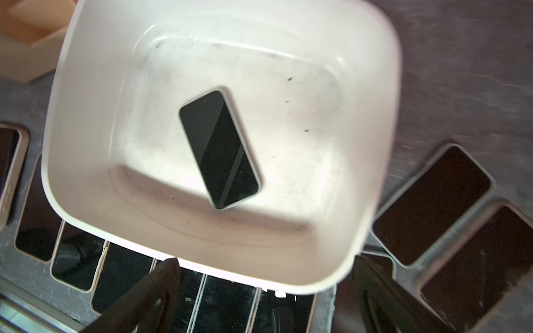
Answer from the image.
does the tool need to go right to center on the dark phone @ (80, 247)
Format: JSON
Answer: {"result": false}
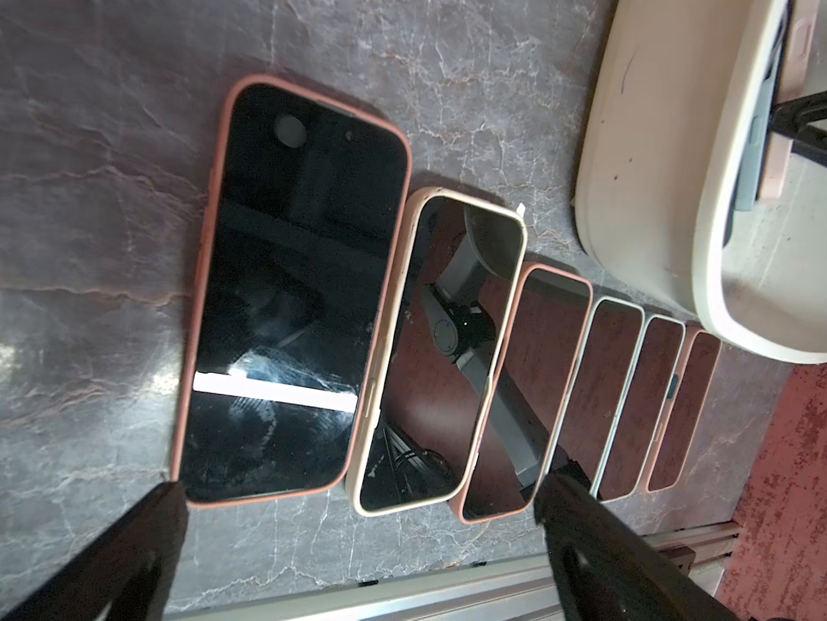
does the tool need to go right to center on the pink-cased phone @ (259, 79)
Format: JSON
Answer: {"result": false}
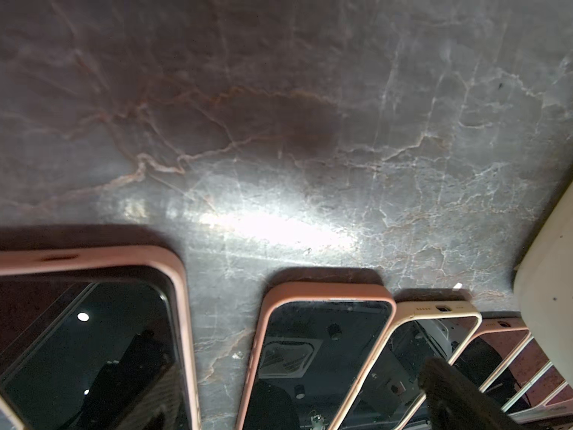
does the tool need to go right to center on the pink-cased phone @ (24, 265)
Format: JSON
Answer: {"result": false}
